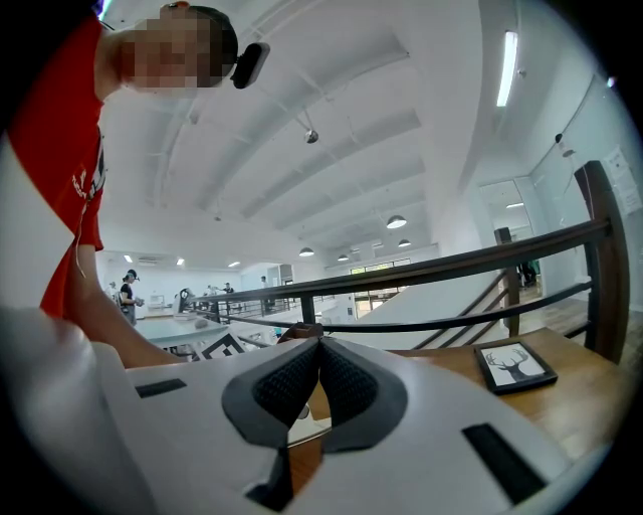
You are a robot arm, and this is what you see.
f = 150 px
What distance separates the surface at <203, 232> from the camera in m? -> Approx. 4.07 metres.
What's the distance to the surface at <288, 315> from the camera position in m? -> Approx. 5.07 metres.
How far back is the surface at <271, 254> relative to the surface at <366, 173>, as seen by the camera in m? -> Approx. 2.03 metres.
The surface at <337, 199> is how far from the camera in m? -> Approx. 4.65 metres.
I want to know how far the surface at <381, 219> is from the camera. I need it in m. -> Approx. 5.61 metres.
